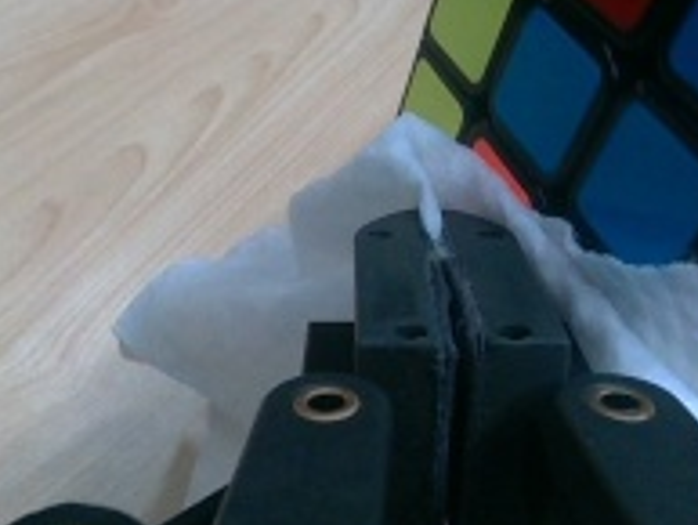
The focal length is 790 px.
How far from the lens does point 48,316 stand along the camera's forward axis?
236 mm

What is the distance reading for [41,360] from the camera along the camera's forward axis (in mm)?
226

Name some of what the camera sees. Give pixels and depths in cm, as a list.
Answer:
- crumpled white tissue [291, 302]: 13.3 cm

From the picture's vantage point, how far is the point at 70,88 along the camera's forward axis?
308mm

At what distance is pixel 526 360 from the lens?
76 mm

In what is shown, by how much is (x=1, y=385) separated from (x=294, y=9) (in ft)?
0.781

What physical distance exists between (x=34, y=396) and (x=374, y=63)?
0.219 metres

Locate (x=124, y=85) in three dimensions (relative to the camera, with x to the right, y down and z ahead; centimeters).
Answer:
(-9.1, -7.2, 31.6)

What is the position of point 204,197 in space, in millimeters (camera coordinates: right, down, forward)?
(-52, -24, 284)

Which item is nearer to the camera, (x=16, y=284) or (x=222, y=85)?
(x=16, y=284)

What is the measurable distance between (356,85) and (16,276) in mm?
172

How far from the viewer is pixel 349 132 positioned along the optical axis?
0.326 meters

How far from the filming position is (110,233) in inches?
10.34

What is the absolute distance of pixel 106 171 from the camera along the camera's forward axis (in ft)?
0.925

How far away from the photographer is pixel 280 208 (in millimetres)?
288

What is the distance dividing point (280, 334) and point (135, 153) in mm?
177

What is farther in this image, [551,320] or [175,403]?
[175,403]
